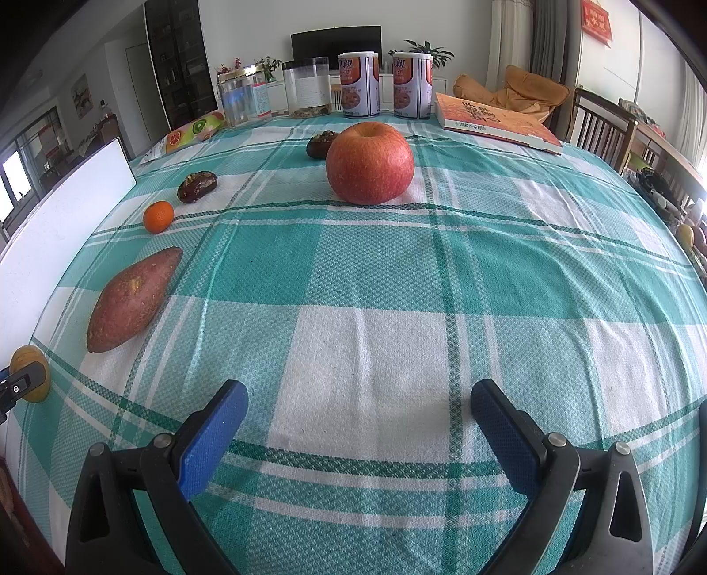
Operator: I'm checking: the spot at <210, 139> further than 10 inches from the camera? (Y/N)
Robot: Y
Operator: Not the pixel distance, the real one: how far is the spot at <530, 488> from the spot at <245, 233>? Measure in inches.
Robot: About 8.6 inches, straight-line.
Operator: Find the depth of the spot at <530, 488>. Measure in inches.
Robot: Looks like 2.0 inches.
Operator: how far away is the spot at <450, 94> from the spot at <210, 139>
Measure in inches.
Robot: ~99.1 inches
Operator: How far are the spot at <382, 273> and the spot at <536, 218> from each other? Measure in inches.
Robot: Roughly 5.9 inches in a straight line.
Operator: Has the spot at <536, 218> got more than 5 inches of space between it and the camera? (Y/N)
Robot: Y
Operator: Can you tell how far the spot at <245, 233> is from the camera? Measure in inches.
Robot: 7.4 inches, roughly.
